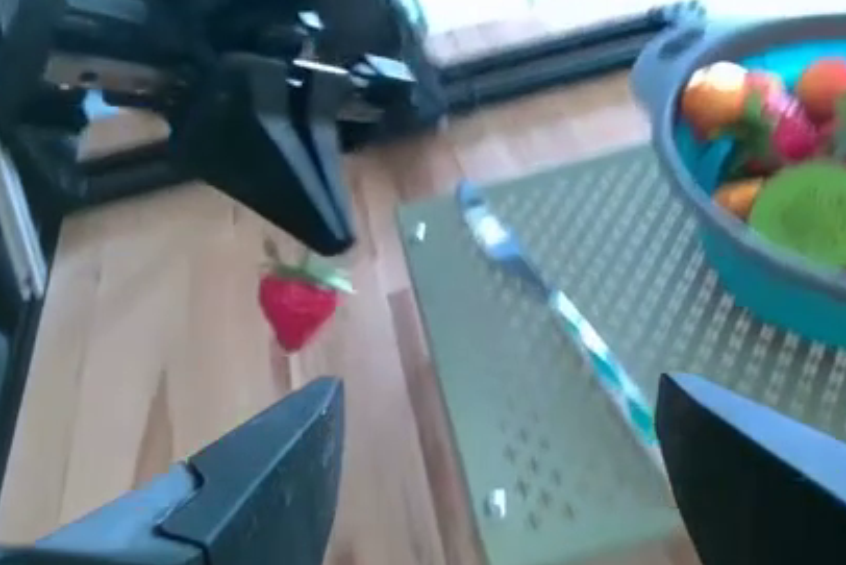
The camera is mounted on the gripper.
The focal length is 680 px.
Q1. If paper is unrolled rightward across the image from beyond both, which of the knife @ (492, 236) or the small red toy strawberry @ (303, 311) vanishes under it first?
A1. the small red toy strawberry

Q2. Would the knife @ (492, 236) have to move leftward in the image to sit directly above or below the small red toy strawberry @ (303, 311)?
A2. yes

